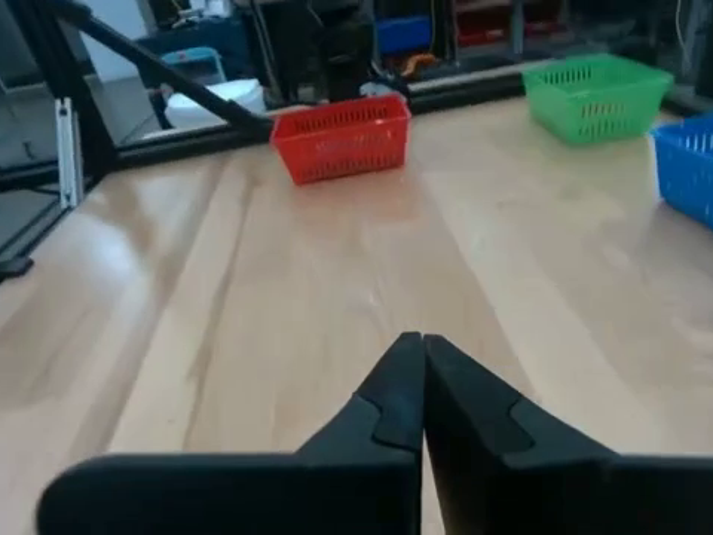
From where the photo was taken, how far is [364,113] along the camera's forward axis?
1.960ft

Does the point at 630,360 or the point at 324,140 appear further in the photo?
the point at 324,140

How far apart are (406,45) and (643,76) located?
3.73m

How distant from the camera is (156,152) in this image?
70.0cm

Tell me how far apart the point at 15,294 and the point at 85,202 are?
20.9 centimetres

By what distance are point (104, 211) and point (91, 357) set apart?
11.56 inches

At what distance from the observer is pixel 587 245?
0.35m

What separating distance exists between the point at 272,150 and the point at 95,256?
27.9 centimetres

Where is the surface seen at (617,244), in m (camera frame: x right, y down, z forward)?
(0.193, -0.017, 0.346)

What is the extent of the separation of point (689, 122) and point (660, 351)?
0.709 feet

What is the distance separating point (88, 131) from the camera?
0.67 meters

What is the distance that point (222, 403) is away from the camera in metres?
0.28

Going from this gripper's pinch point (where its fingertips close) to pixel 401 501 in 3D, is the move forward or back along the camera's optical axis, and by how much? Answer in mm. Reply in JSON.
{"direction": "back", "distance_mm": 73}

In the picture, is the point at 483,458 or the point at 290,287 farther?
the point at 290,287

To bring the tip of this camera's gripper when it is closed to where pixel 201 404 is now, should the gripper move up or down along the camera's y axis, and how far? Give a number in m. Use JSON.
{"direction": "down", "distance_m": 0.061}

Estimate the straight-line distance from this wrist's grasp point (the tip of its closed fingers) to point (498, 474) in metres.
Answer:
0.05

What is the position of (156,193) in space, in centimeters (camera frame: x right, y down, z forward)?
(-24.5, -9.0, 60.2)

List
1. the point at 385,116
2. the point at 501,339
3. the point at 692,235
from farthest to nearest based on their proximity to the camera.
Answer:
the point at 385,116 > the point at 692,235 > the point at 501,339

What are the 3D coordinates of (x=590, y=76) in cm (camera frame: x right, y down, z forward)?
(29.5, -24.1, 59.2)

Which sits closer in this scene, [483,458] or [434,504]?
[483,458]

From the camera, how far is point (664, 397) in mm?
231

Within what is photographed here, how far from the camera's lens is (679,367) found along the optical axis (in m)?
0.24

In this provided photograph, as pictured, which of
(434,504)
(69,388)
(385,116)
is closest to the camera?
(434,504)

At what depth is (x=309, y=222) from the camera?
46.3 centimetres

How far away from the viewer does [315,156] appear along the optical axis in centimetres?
51.9

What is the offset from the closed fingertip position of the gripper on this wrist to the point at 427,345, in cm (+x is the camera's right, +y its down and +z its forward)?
(-0.1, -0.3, -0.9)

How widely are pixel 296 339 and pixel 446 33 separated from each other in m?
4.05
